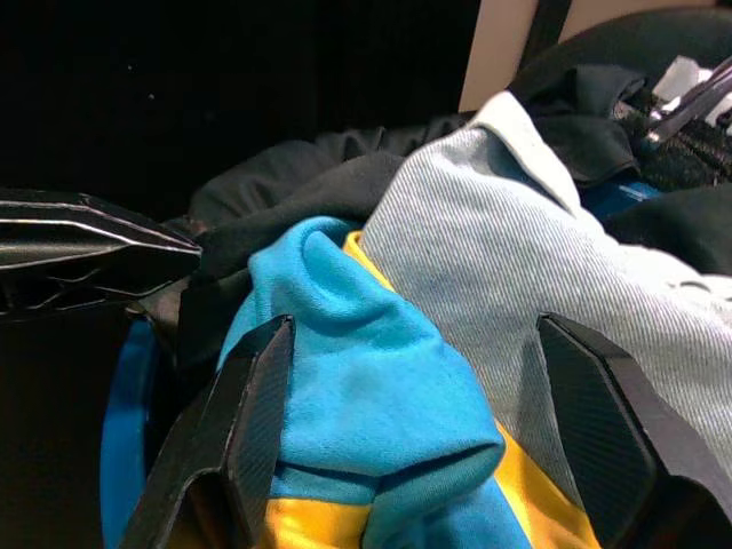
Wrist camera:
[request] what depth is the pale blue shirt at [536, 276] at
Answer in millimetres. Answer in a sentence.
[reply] Seen from the camera, the pale blue shirt at [536, 276] lies at a depth of 117 mm.
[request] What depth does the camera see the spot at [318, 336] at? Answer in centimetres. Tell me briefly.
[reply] The depth of the spot at [318, 336] is 12.0 cm.
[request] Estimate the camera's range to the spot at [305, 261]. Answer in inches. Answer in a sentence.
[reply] Looking through the camera, the spot at [305, 261] is about 5.1 in away.
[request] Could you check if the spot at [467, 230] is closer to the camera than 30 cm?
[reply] yes
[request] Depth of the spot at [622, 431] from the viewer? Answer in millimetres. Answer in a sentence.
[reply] The camera is separated from the spot at [622, 431] by 76 mm.
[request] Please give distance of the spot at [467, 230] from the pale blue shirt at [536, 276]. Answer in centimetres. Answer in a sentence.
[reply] The straight-line distance between the spot at [467, 230] and the pale blue shirt at [536, 276] is 2.1 cm.
